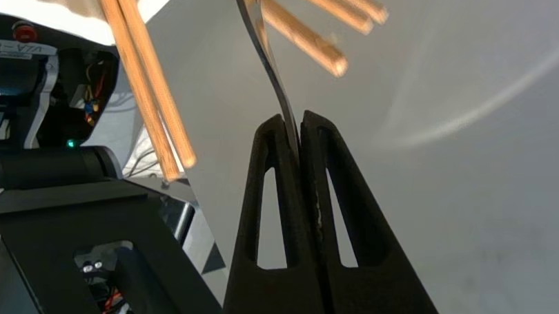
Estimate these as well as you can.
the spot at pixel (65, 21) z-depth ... 182 millimeters
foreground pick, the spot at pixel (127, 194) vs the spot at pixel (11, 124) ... the spot at pixel (127, 194)
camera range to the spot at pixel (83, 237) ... 430 millimeters
